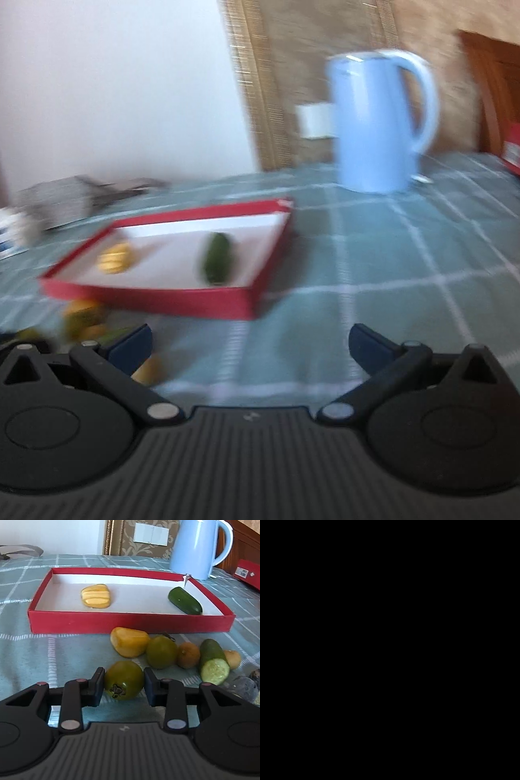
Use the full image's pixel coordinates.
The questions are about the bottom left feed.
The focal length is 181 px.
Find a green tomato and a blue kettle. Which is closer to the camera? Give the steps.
Green tomato: pixel (123, 679), depth ~ 13.1 cm
Blue kettle: pixel (198, 544), depth ~ 50.7 cm
Comparison: 13.1 < 50.7
Closer to the camera: green tomato
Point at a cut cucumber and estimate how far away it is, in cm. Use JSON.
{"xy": [214, 662], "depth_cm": 16.8}
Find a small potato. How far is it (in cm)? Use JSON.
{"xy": [233, 658], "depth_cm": 19.2}
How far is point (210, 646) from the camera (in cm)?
19.3
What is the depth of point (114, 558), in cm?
63.3
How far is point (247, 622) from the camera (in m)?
0.34
